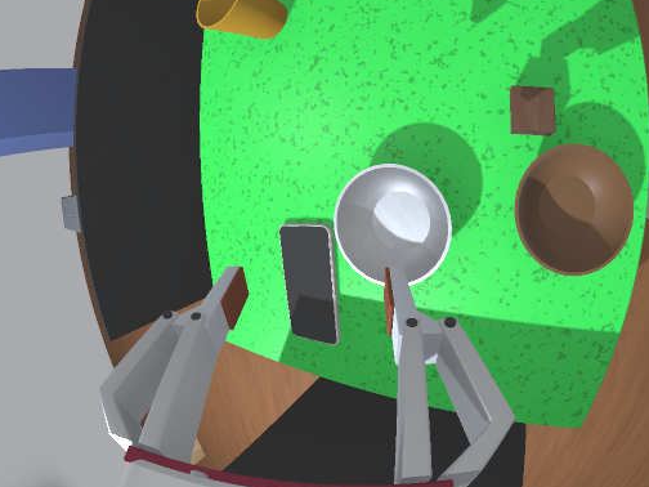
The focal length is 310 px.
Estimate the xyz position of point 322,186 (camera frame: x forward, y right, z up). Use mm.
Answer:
(335, -2, 62)

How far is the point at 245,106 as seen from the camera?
0.37m

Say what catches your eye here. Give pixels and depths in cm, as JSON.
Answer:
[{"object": "phone", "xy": [310, 281], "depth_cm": 36.2}, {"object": "block", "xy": [532, 110], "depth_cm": 18.3}, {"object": "cup", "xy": [246, 10], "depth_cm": 25.5}, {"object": "bowl", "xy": [392, 223], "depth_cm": 29.9}]

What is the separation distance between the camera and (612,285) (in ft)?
0.64

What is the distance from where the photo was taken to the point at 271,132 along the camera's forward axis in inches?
14.01

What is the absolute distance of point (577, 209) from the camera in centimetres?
20.3

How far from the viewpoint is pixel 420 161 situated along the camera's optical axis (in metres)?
0.27

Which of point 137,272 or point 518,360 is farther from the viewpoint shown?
point 137,272

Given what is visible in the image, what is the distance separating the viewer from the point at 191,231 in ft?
2.18

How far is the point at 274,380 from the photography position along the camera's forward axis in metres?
1.63

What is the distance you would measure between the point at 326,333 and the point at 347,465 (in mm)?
376

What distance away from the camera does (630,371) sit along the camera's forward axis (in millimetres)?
673

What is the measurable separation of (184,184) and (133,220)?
0.478 ft

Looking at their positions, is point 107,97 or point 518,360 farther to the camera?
point 107,97

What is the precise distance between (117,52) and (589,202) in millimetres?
745

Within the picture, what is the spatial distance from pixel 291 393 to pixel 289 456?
1101mm

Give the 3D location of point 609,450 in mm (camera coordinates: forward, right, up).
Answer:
(722, 1211, -910)

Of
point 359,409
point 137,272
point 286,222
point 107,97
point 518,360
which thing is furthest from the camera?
point 359,409
